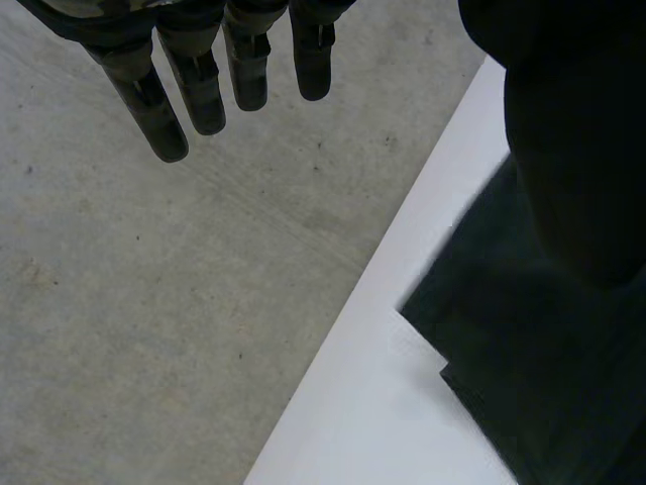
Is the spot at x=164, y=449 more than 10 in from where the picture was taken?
yep
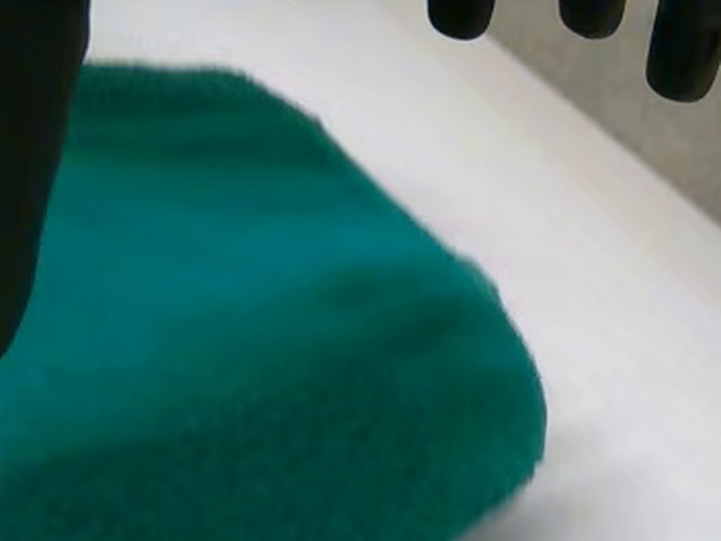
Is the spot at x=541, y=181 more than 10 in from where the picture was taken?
yep
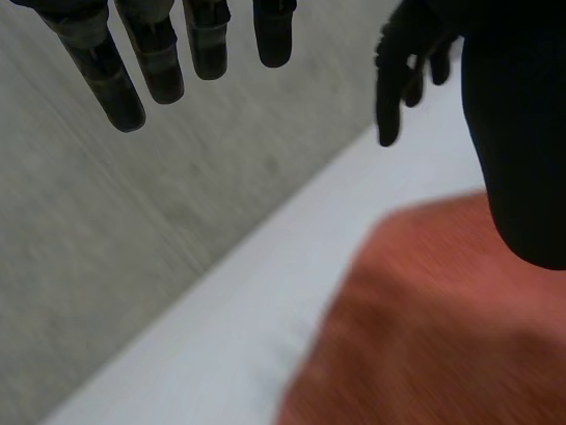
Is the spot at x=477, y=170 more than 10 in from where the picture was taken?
yep
